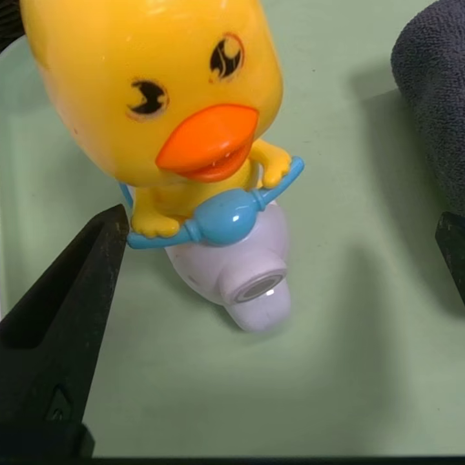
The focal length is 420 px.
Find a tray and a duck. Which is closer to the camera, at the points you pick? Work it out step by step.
Tray: at (365, 382), depth ≈ 14.7 cm
Duck: at (159, 68), depth ≈ 7.3 cm
Comparison: 7.3 < 14.7
Closer: duck
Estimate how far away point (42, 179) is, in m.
0.193
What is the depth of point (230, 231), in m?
0.113
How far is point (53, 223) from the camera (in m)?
0.183
